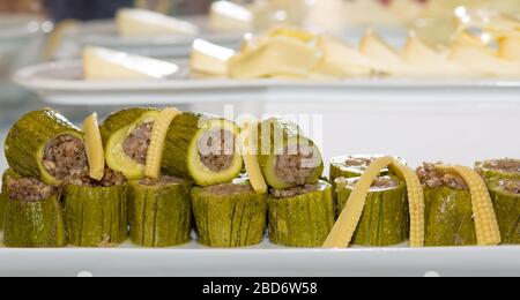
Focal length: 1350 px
Would you say the stuffed zucchini roll located at (46, 148) is wider than 2 cm? (Y/N)
Y

Range to the stuffed zucchini roll located at (46, 148)? (in cm) Round it.
Close to 76 cm.

Where along the depth axis is the cheese slice located at (123, 66), counting from the camera? (in cm) Round it.
Depth: 109 cm.

